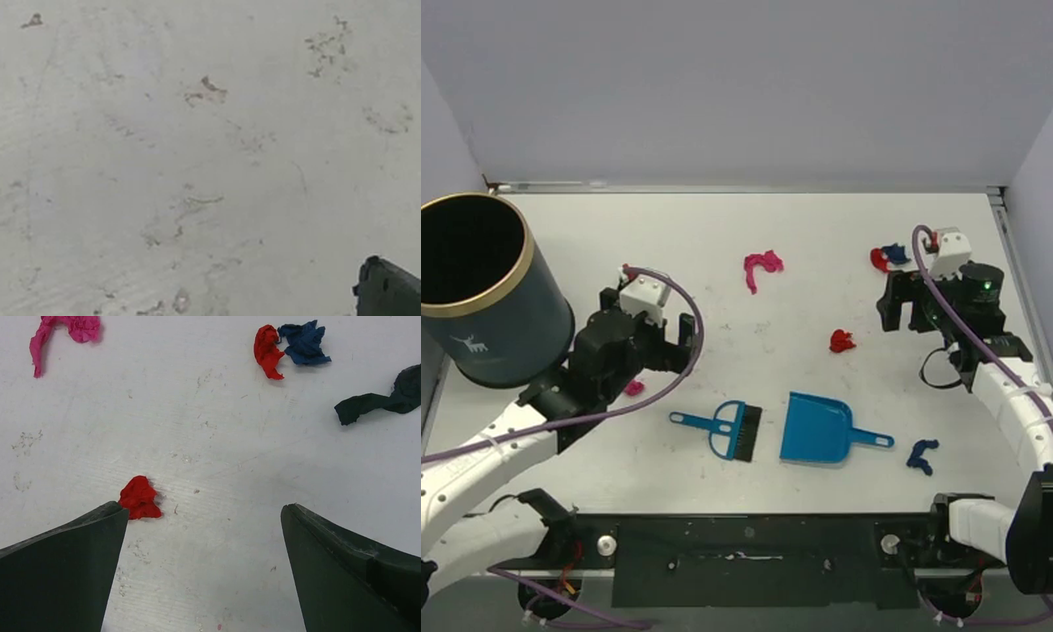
Camera distance of the spot at pixel (156,41)? I need it in centimetres. -> The camera depth at the spot at pixel (156,41) is 36.5 centimeters.
Camera distance of the spot at pixel (402,176)? I need it in centimetres. -> The camera depth at the spot at pixel (402,176) is 35.3 centimeters.
Camera distance of the spot at pixel (328,213)? I need it in centimetres. -> The camera depth at the spot at pixel (328,213) is 34.2 centimeters.
Camera distance of the spot at pixel (50,141)? I need it in centimetres. -> The camera depth at the spot at pixel (50,141) is 33.9 centimeters.
